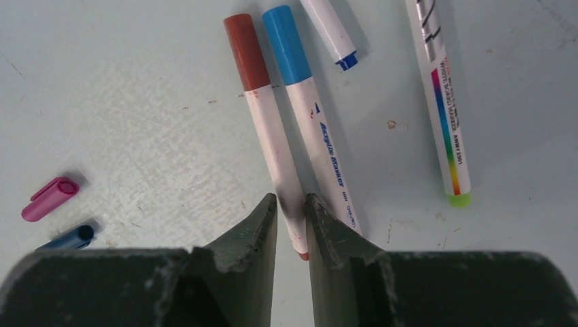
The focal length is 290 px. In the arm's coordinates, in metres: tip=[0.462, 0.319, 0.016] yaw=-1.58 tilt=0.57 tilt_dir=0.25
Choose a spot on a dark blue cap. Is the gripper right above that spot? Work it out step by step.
Dark blue cap: pixel (277, 17)
Where the gripper would land: (290, 199)
Error right in the picture ~ -0.003 m
Error up in the picture ~ 0.083 m
Picture right, in the arm's axes = (cos(yaw), sin(yaw)) = (cos(-1.58), sin(-1.58)) = (-0.009, -1.000)
Picture up, in the arm's axes = (-sin(yaw), cos(yaw)) = (1.000, -0.009)
Move = error right * picture right + error up * picture up = -0.003 * (-0.009, -1.000) + 0.083 * (1.000, -0.009) = (0.083, 0.002) m
Target = tip + move = (0.462, 0.319) + (0.083, 0.002) = (0.545, 0.321) m
Length of the move = sqrt(0.083**2 + 0.002**2) = 0.083 m
Lined up (within 0.02 m)? 0.083 >= 0.02, so no
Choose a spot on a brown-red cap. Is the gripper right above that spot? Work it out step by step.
Brown-red cap: pixel (239, 26)
Where the gripper would land: (290, 199)
Error right in the picture ~ -0.019 m
Error up in the picture ~ 0.080 m
Picture right, in the arm's axes = (cos(yaw), sin(yaw)) = (cos(-1.58), sin(-1.58)) = (-0.009, -1.000)
Picture up, in the arm's axes = (-sin(yaw), cos(yaw)) = (1.000, -0.009)
Move = error right * picture right + error up * picture up = -0.019 * (-0.009, -1.000) + 0.080 * (1.000, -0.009) = (0.080, 0.018) m
Target = tip + move = (0.462, 0.319) + (0.080, 0.018) = (0.542, 0.337) m
Length of the move = sqrt(0.080**2 + 0.018**2) = 0.082 m
Lined up (within 0.02 m)? 0.082 >= 0.02, so no
